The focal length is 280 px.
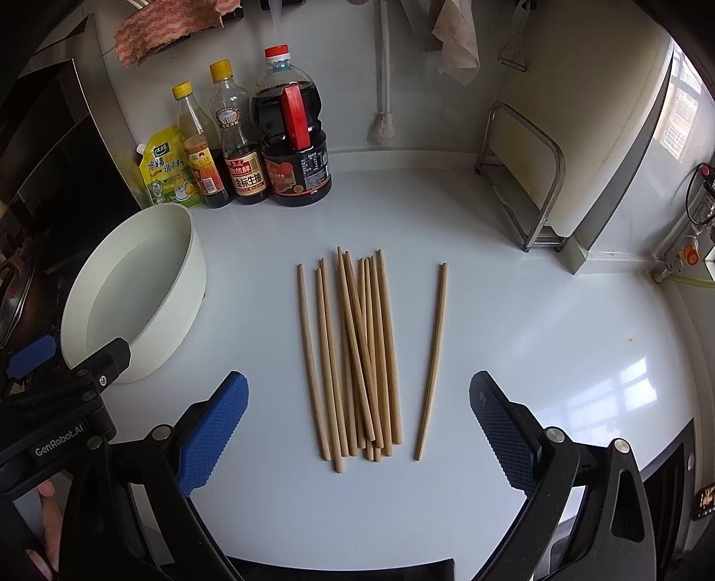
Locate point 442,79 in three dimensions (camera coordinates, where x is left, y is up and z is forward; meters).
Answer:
(-0.136, 0.370, 0.324)

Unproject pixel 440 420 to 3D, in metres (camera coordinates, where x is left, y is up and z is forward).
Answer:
(-0.081, -0.115, 0.248)

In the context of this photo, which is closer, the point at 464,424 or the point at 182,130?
the point at 464,424

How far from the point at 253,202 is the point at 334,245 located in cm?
18.8

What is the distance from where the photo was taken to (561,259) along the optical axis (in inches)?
13.81

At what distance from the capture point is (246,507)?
0.658 feet

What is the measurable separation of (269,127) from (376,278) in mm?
262

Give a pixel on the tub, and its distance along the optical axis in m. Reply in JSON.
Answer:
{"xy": [188, 268], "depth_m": 0.271}

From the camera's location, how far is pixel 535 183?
30.5cm

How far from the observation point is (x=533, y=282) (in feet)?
1.084

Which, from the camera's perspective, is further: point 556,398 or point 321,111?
point 321,111

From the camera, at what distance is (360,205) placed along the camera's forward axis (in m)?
0.417

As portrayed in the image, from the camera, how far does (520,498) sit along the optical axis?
0.632 ft

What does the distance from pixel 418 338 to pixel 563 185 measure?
26.8 centimetres

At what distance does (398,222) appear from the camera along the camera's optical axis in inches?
15.48

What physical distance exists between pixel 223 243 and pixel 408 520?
0.442 meters

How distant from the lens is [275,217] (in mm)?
413

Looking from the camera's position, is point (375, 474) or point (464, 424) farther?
point (464, 424)
